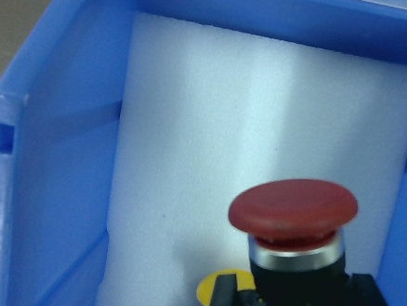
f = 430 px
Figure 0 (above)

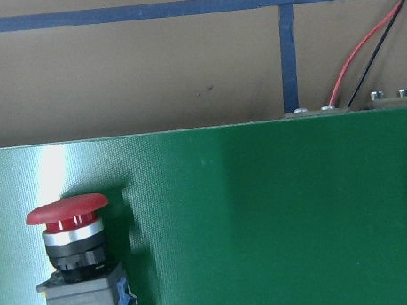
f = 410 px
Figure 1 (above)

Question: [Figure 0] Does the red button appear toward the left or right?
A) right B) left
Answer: A

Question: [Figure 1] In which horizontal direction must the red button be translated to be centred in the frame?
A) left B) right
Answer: B

